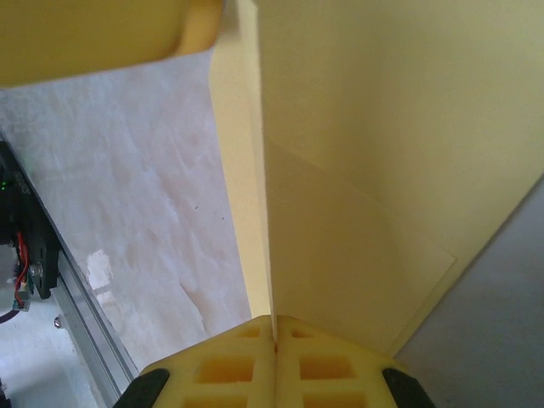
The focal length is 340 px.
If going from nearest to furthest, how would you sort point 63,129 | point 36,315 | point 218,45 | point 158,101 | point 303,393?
1. point 303,393
2. point 218,45
3. point 158,101
4. point 63,129
5. point 36,315

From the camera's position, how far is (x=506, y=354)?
0.07 meters

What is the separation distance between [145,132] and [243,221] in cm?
7.4

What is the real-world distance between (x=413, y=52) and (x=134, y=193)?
0.14 m

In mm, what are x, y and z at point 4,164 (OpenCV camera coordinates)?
(-279, -45, 345)

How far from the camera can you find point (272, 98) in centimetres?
9.9

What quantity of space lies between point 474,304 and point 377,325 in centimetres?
2.4

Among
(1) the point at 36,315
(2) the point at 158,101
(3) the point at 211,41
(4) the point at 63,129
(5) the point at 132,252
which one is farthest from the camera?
(1) the point at 36,315

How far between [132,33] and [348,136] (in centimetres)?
5.4

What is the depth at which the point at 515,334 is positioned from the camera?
0.07 meters

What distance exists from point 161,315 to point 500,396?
140mm

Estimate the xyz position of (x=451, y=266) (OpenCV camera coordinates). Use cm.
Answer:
(3.8, 1.3, 7.1)

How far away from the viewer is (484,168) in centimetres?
6.4

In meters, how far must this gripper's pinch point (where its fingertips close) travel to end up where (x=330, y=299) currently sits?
0.02

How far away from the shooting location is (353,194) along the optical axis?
0.09 meters

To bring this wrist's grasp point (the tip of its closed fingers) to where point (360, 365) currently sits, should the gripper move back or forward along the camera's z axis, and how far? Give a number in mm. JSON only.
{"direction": "back", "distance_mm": 28}

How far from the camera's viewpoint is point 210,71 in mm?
117

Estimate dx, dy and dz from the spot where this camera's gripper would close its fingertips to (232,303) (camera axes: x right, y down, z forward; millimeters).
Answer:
(-15, 1, 31)

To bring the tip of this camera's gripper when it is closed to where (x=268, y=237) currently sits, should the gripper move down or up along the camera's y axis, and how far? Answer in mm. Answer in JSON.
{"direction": "up", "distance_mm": 26}

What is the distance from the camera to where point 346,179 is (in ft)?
0.28

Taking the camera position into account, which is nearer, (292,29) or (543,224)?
(543,224)

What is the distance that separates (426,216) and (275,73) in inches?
2.29

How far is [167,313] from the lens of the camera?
16.0 cm

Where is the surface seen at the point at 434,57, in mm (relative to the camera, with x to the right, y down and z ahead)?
(33, -31, 67)

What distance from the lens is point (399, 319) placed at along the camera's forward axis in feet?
0.26

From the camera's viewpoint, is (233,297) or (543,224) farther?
(233,297)

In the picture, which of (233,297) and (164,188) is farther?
(164,188)
